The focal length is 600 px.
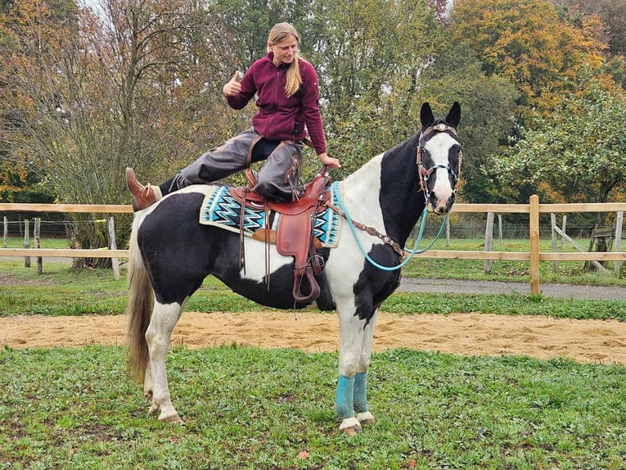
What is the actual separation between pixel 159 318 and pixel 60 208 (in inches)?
264

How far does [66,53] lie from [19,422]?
12.0m

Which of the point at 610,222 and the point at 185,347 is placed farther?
the point at 610,222

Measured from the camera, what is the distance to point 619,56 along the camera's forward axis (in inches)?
1354

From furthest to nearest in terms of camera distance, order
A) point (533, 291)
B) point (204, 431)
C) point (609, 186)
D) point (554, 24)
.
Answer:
point (554, 24), point (609, 186), point (533, 291), point (204, 431)

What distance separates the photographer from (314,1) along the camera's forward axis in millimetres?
28859

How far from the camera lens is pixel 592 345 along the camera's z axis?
681 cm

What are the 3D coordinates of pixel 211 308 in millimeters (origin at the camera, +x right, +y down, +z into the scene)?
(-1592, 1149, 9407)

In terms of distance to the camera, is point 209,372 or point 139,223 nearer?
point 139,223

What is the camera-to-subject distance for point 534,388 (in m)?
4.98

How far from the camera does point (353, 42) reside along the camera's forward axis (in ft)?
79.0

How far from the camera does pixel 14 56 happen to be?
1425 cm

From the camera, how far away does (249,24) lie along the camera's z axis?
29440mm

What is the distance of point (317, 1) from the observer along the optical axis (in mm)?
27937

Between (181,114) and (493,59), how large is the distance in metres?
23.9

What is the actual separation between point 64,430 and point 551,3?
3897cm

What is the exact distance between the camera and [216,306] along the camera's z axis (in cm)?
948

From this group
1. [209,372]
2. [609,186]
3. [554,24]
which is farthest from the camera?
[554,24]

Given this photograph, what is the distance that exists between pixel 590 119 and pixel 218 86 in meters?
9.26

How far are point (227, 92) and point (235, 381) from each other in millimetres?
2490

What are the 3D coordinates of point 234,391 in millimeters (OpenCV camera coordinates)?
(-660, 1316, 5036)

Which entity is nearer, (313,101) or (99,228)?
(313,101)

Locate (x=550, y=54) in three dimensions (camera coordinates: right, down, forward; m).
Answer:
(13.06, -9.93, 32.99)
